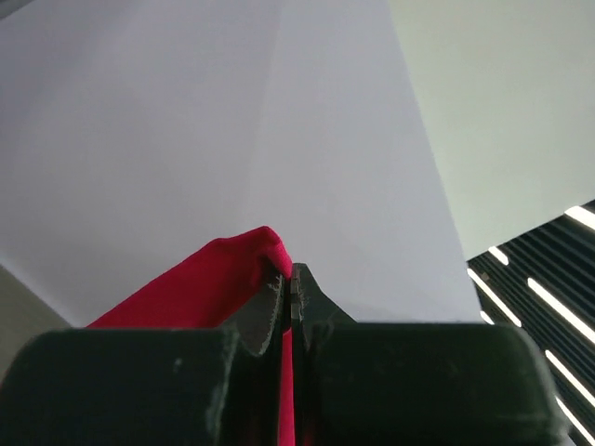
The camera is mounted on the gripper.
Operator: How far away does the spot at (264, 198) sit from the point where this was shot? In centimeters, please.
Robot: The spot at (264, 198) sits about 78.7 centimeters away.
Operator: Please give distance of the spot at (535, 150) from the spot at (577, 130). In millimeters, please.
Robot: Straight line: 98 millimeters.
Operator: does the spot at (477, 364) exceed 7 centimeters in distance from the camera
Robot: no
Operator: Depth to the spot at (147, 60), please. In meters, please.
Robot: I'd say 0.637 meters.
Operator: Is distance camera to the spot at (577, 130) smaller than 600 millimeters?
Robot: no
